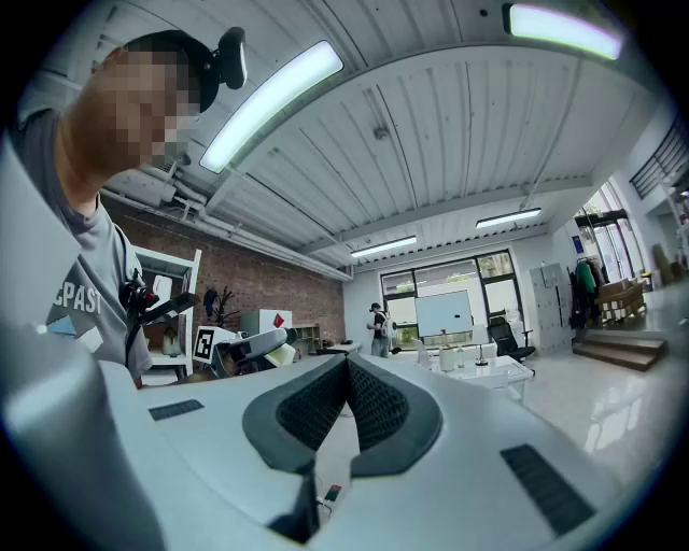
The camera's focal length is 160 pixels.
Q: I'd like the distance from the camera to the point at [233, 223]. Measure in meters.
A: 2.29 metres from the camera.
Q: I want to know how far the point at [362, 338] is from the point at [240, 282]. Measure in meters.
A: About 3.43 metres.
Q: Give the depth of the point at [426, 355] relative to the camera. Measure in meters.
A: I'd estimate 2.18 metres.
Q: Depth ordering question: the point at [387, 297] in front of the point at [417, 301] relative to the camera? Answer yes or no.
A: no
Q: Which one is closer to the lens, the point at [362, 338] or the point at [329, 187], in this image?
A: The point at [329, 187] is closer.
Q: Find the distance between the point at [329, 187] and the point at [233, 223]. Measure in meters.
A: About 1.71 metres apart.
Q: Find out if the point at [240, 282] is farther than 0.97 metres from the camera
Answer yes or no.
A: yes
Q: If you stretched a string from the point at [426, 355] straight to the point at [417, 301], how long would it be? Measure in meters.
A: It comes to 1.57 metres.
